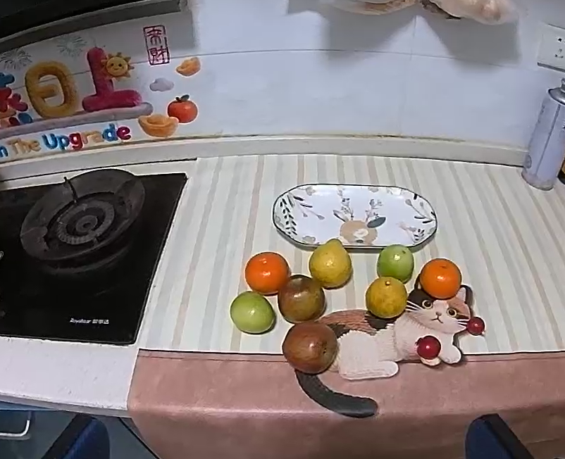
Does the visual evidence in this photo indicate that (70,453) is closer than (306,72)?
Yes

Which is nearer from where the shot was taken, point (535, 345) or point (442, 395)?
point (442, 395)

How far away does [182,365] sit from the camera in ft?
1.80

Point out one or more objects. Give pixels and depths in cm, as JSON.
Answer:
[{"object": "counter", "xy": [530, 263], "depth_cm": 66.2}, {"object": "stove", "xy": [37, 256], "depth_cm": 65.5}]

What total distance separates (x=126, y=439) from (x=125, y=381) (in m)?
0.16

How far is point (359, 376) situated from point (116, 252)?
1.481ft

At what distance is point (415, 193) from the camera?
0.75 meters

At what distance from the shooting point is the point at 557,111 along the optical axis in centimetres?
70.1

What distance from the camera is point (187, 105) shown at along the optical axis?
84.1 cm

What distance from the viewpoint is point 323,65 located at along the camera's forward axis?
77.4 centimetres

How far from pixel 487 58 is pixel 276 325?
2.089 feet

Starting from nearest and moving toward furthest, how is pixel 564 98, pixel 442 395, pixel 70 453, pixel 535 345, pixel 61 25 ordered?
pixel 70 453, pixel 442 395, pixel 535 345, pixel 61 25, pixel 564 98

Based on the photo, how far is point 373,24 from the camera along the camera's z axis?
0.71 metres

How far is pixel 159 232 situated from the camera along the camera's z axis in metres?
0.74

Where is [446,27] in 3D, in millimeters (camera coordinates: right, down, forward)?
(295, -382, 696)

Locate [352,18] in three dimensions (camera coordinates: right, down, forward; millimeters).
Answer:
(122, -382, 705)

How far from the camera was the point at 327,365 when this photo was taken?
521mm

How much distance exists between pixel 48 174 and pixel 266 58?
1.881ft
